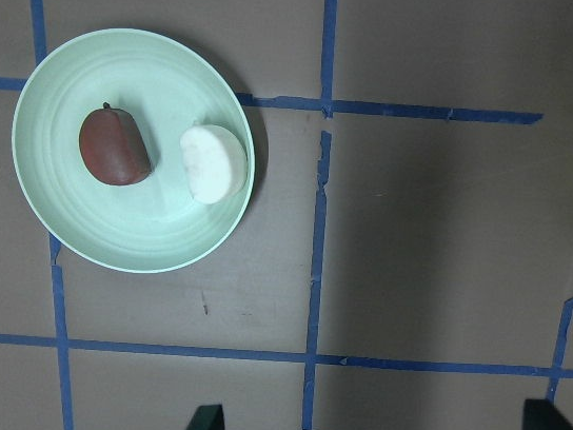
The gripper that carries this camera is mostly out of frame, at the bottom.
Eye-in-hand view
the pale green plate near x=143, y=228 horizontal side vs hand = Left.
Hand cam up/down from the gripper axis for the pale green plate near x=143, y=228 = Up.
fingers to the pale green plate near x=143, y=228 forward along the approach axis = 11.3 inches.
